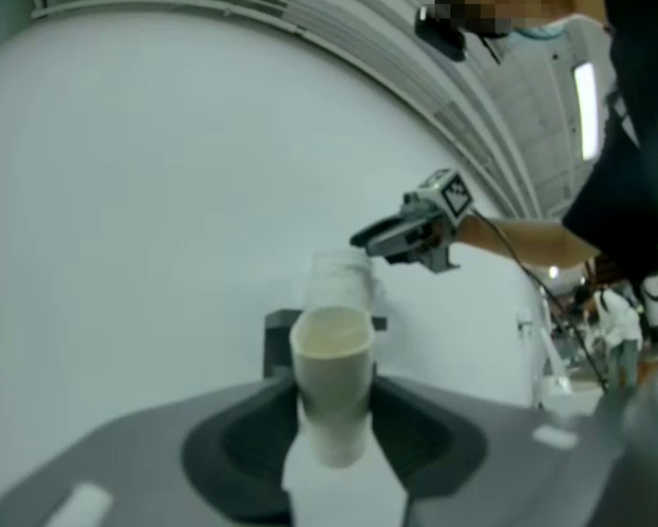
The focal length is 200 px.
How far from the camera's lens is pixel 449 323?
1.806ft

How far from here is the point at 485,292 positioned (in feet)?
2.724

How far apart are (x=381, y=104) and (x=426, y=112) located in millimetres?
449

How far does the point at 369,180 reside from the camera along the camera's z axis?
561mm

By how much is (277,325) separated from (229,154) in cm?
34.8

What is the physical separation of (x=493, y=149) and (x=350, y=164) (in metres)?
1.808

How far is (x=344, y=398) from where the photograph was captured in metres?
0.077

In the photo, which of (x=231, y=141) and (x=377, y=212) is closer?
(x=231, y=141)

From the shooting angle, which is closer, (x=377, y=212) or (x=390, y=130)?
(x=377, y=212)

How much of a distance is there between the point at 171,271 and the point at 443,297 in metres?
0.684

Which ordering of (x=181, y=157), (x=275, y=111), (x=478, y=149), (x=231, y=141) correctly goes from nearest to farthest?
1. (x=181, y=157)
2. (x=231, y=141)
3. (x=275, y=111)
4. (x=478, y=149)

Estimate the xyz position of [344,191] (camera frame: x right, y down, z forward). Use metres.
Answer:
(0.039, -0.181, 0.483)

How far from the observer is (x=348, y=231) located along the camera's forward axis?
44.0 cm

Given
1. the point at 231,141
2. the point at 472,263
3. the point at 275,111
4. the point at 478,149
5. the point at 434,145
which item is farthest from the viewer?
the point at 478,149

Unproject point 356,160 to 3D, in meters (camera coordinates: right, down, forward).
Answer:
(0.081, -0.310, 0.563)

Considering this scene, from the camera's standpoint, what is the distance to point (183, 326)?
22.7 centimetres

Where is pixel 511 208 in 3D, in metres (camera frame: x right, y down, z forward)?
(2.390, -0.777, 2.024)

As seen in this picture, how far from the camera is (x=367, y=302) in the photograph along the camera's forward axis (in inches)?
10.81

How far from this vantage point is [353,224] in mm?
459

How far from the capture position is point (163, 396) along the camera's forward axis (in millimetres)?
181

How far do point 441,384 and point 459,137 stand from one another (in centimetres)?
185.9

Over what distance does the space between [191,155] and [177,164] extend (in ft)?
0.109

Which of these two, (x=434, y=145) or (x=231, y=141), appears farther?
(x=434, y=145)
